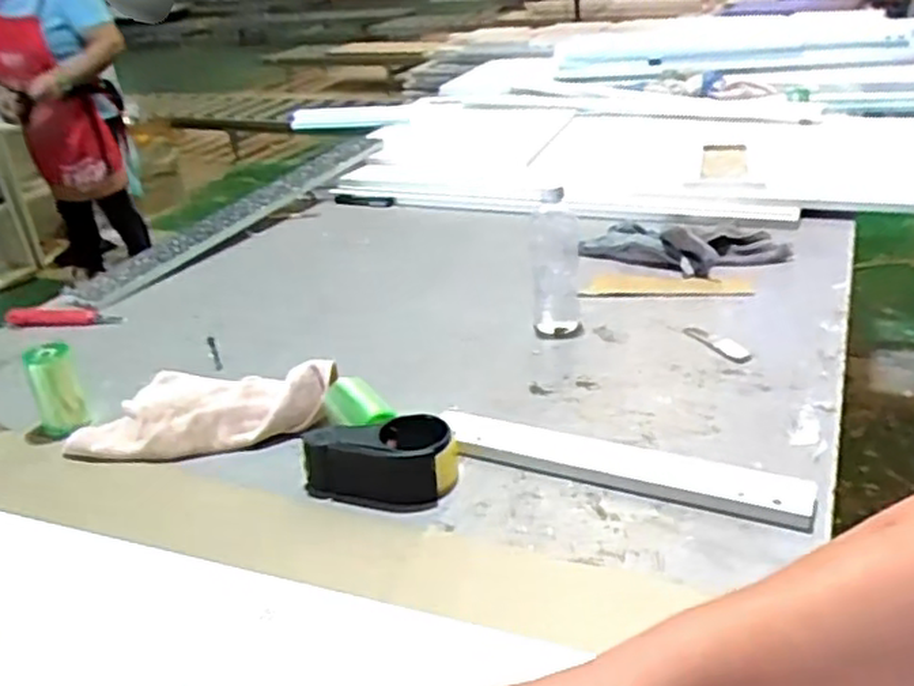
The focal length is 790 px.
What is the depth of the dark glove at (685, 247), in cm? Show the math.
Opposite edges: (579, 244), (792, 255)
Real size ≈ 33.4 cm
Apparent size = √((792 - 579)² + (255 - 244)²) = 213 px
Depth = focal length · real size / apparent size = 790 · 33.4 / 213 = 123.9 cm
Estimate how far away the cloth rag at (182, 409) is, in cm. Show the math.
Opposite edges: (66, 437), (321, 417)
Real size ≈ 29.6 cm
Apparent size = √((321 - 66)² + (437 - 417)²) = 256 px
Depth = focal length · real size / apparent size = 790 · 29.6 / 256 = 91.3 cm
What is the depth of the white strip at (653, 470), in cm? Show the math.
Opposite edges: (454, 435), (816, 505)
Real size ≈ 37.8 cm
Apparent size = √((816 - 454)² + (505 - 435)²) = 369 px
Depth = focal length · real size / apparent size = 790 · 37.8 / 369 = 80.9 cm
